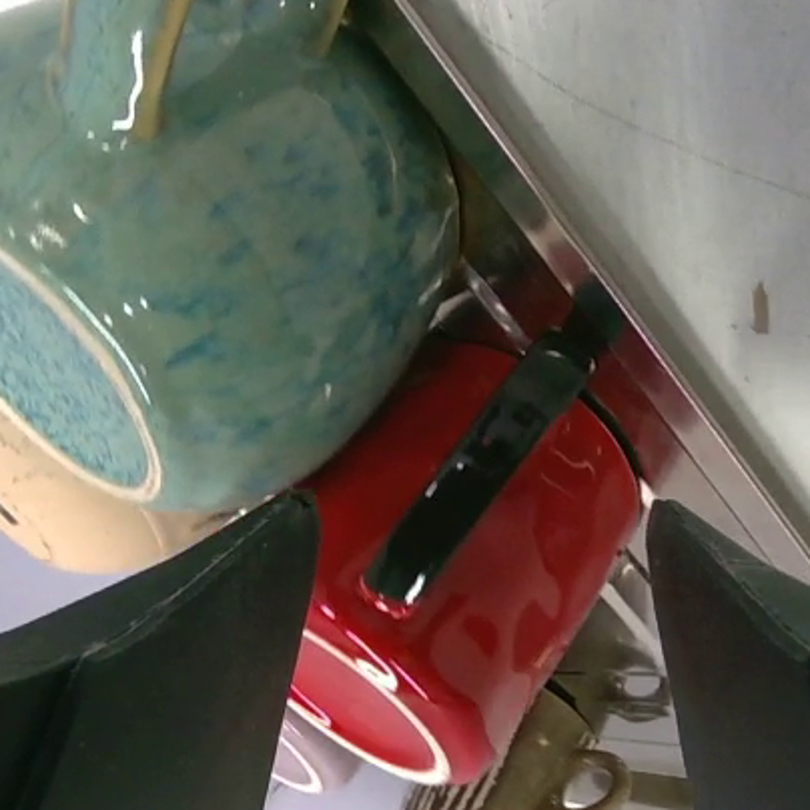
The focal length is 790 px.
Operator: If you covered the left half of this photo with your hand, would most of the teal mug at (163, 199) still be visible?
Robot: no
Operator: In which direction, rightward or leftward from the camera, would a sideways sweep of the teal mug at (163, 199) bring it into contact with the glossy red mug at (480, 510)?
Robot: rightward
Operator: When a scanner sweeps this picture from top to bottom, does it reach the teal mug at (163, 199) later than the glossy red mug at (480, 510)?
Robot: no
